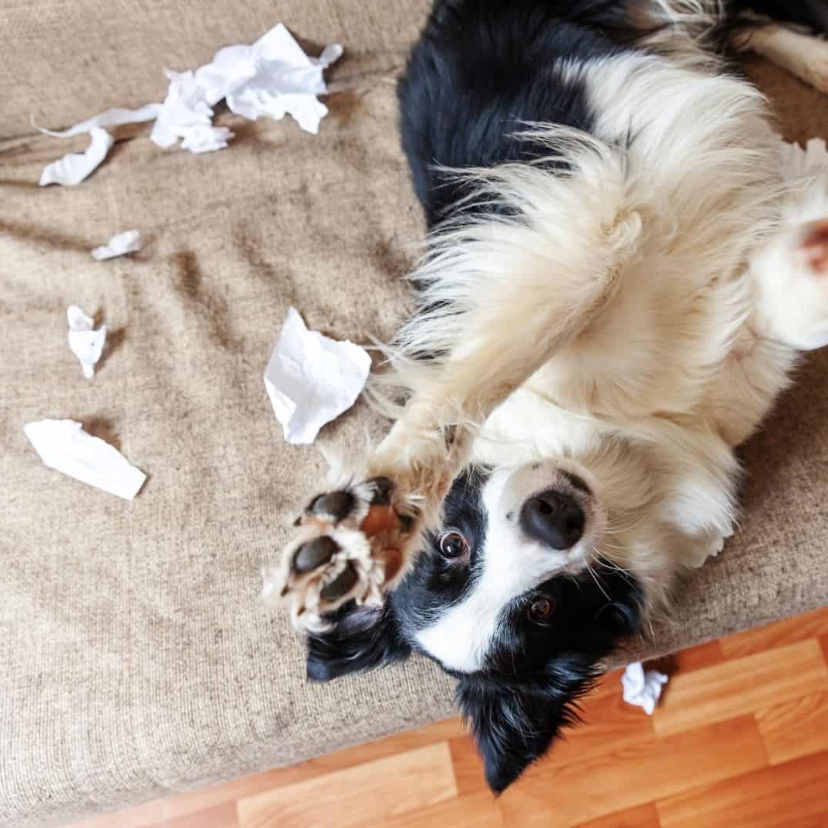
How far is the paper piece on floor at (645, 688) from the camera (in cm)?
86.0
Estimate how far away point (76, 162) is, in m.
0.83
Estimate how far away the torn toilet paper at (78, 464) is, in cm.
74.5
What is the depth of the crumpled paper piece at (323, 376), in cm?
75.5
